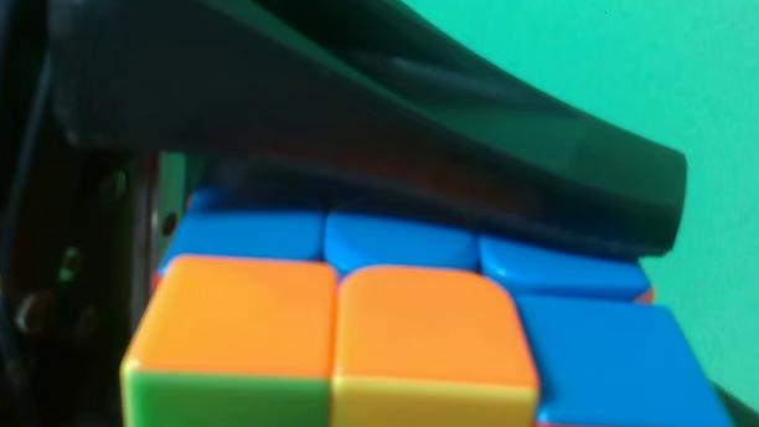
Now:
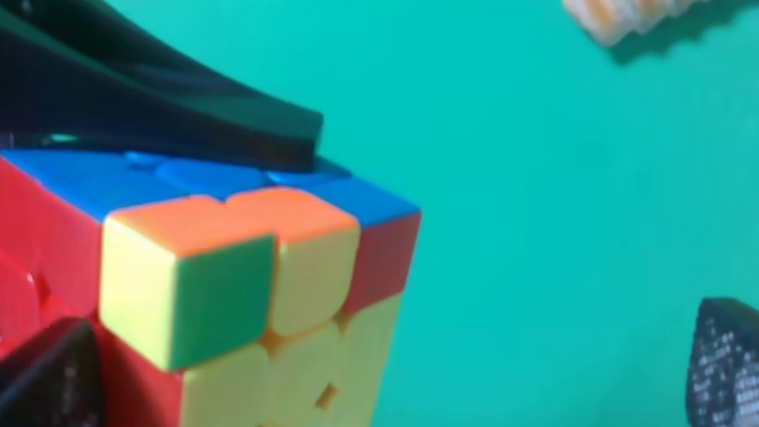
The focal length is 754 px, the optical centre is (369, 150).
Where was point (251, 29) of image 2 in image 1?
[531, 12]
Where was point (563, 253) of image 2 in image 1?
out of view
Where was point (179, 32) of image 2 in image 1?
[451, 13]
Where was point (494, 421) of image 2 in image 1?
out of view
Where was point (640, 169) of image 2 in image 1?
out of view
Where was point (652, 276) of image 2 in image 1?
out of view
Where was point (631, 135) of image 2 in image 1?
out of view
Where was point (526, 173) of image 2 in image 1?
out of view
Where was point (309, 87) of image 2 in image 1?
[594, 83]
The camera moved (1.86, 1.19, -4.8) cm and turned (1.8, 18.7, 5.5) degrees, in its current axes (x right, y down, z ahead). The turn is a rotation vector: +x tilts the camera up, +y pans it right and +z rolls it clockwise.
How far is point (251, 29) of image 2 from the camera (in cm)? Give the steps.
In image 1: (531, 12)
Lens distortion: small
Without the rotation = (531, 12) rotated by (-1.8, -18.7, -5.5) degrees = (270, 35)
Shift in x = 270 − 251 = 19 px
Pixels from centre = 270 − 369 = -99 px
Depth = (focal length × move right − pixels from centre × move ahead) ÷ shift = (754 × 1.86 − (-99) × (-4.8)) ÷ 19 = (1402.44 − 475.2) ÷ 19 = 927.24 ÷ 19 = 48.8 cm
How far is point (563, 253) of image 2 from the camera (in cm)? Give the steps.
In image 1: out of view, so can't triangulate
Depth by eye ≈ 39.2 cm
